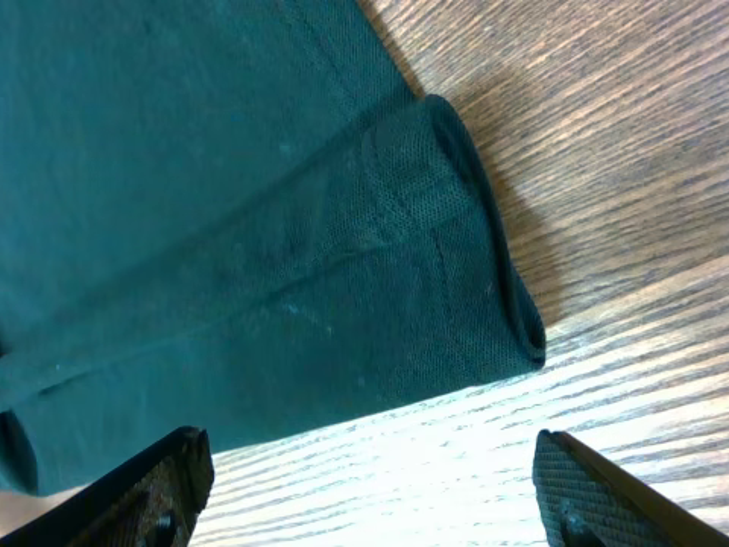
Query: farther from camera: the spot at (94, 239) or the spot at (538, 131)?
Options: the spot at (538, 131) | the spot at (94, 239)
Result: the spot at (94, 239)
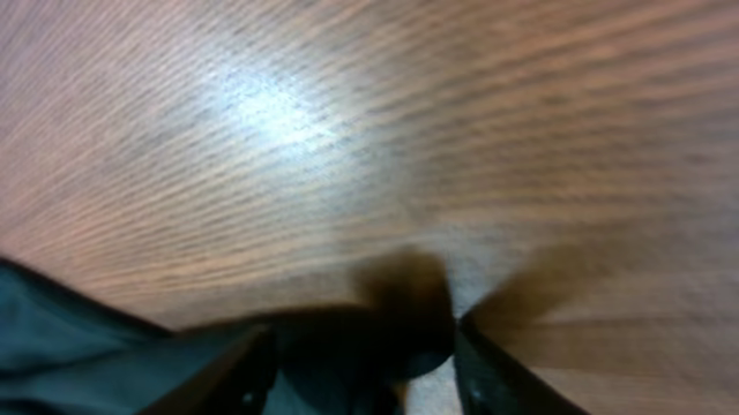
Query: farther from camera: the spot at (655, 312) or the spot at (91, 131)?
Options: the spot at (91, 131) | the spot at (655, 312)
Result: the spot at (91, 131)
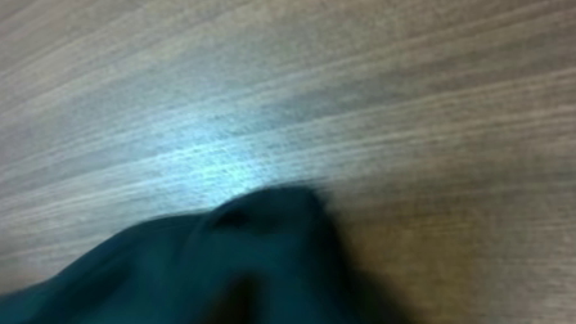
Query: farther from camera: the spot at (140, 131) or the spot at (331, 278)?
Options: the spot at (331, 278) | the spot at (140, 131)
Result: the spot at (140, 131)
